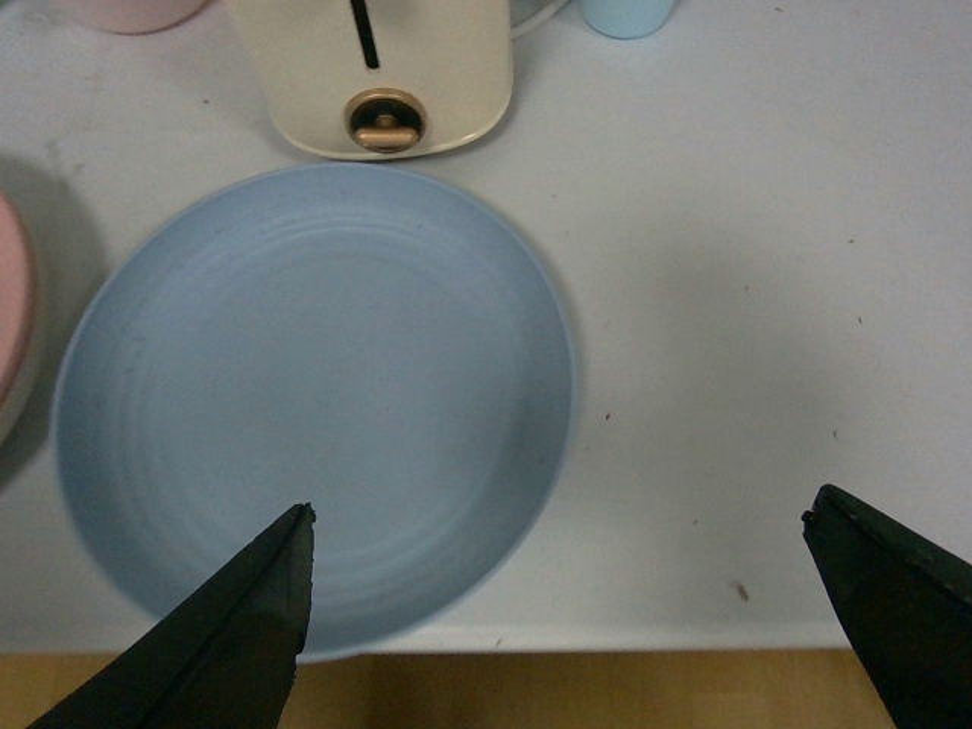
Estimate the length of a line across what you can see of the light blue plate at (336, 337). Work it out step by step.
True size ~ 22.3 cm
Edge pixels: (75, 331), (554, 474)
Size in pixels = sqrt((554 - 75)**2 + (474 - 331)**2) = 500 px
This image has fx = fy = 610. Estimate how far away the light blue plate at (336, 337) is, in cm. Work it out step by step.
Depth = focal length * true size / size in pixels = 610 * 22.3 / 500 = 27.2 cm
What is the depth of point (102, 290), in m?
0.279
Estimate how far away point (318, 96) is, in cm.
27.7
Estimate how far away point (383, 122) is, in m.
0.285
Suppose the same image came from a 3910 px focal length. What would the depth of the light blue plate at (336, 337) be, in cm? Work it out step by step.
Depth = focal length * true size / size in pixels = 3910 * 22.3 / 500 = 174.4 cm
